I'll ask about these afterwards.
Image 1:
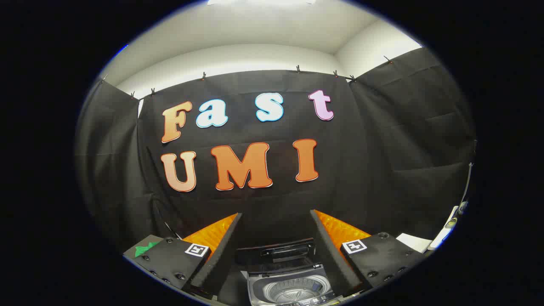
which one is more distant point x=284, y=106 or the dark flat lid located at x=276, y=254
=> Point x=284, y=106 lies farther out.
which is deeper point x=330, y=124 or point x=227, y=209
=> Looks like point x=330, y=124.
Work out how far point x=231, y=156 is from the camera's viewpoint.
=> Looks like 82.8 cm.
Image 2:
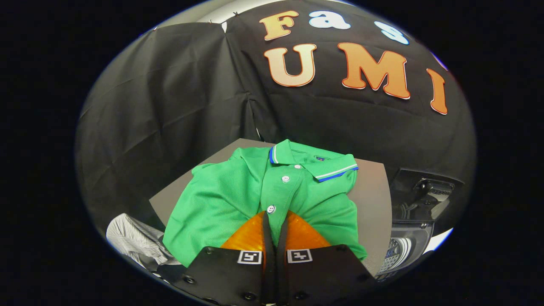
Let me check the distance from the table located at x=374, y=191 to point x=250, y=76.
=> That's roughly 88.2 cm.
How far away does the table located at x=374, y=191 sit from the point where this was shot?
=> Roughly 19.7 cm.
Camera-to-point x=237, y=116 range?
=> 78.1 cm or so.
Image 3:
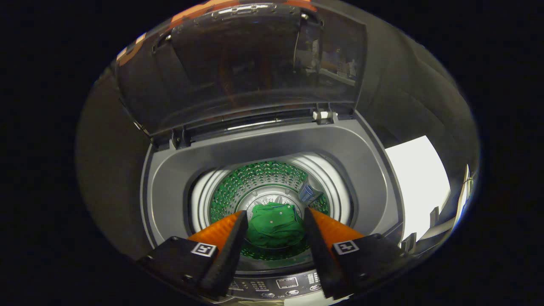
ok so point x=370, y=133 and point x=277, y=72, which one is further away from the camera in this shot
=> Farther: point x=370, y=133
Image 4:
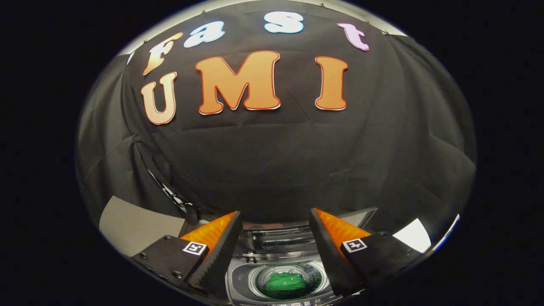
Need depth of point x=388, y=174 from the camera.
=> 75.2 cm.
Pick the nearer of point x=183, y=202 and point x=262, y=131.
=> point x=262, y=131
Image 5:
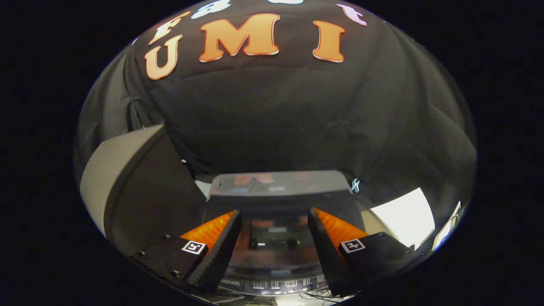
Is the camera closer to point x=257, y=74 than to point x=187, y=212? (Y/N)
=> N.
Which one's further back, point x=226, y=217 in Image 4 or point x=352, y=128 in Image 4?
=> Point x=352, y=128 in Image 4, I'd say.
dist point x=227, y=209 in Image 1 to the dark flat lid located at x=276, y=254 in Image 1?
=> 52.5 cm
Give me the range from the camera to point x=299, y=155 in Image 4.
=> The camera is 69.0 cm from point x=299, y=155 in Image 4.
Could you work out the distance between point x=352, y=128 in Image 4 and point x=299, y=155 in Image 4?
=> Best guess: 34.0 cm.
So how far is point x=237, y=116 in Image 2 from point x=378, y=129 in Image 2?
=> About 82.0 cm.
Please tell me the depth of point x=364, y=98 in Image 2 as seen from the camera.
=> Roughly 52.3 cm from the viewpoint.
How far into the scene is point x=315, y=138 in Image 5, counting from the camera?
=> Approximately 80.2 cm.
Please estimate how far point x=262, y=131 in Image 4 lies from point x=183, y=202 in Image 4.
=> My estimate is 96.1 cm.
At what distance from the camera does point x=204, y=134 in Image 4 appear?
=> About 60.4 cm.
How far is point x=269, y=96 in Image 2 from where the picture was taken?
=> 79.3 cm from the camera.
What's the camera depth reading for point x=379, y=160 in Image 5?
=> Approximately 87.5 cm.
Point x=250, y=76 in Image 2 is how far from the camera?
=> Looks like 70.7 cm.
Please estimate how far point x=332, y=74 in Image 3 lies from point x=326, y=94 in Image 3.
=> Approximately 4.0 cm.
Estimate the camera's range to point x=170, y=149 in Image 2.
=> Its depth is about 49.3 cm.
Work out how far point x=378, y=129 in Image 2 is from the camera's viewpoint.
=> The depth is 56.8 cm.
